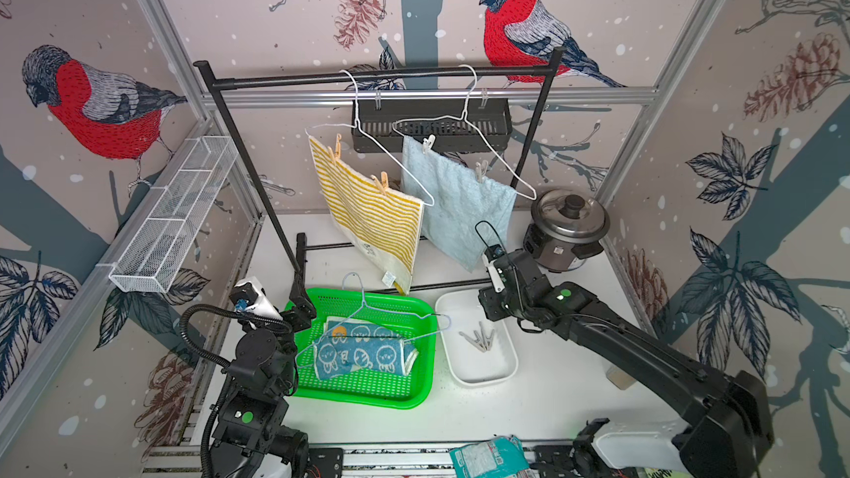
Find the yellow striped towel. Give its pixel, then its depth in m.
(384, 223), 0.857 m
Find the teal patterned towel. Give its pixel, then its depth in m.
(346, 346), 0.880 m
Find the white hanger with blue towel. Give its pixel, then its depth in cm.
(463, 116), 72.4 cm
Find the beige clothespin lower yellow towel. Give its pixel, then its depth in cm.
(383, 184), 75.0 cm
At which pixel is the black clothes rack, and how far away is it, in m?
(208, 69), 0.597 m
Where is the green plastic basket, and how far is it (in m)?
(412, 311), 0.913 m
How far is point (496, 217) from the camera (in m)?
0.82
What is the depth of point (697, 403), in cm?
42.1
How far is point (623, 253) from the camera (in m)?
1.13
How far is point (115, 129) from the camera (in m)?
0.71
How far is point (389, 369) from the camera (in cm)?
84.1
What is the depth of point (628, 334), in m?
0.50
